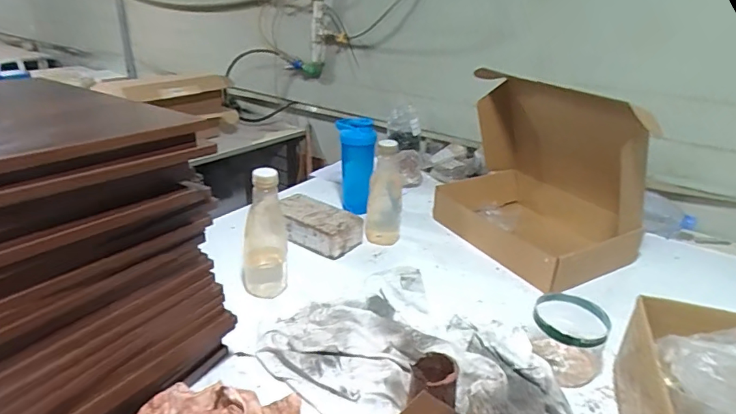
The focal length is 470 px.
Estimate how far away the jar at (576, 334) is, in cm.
69.6
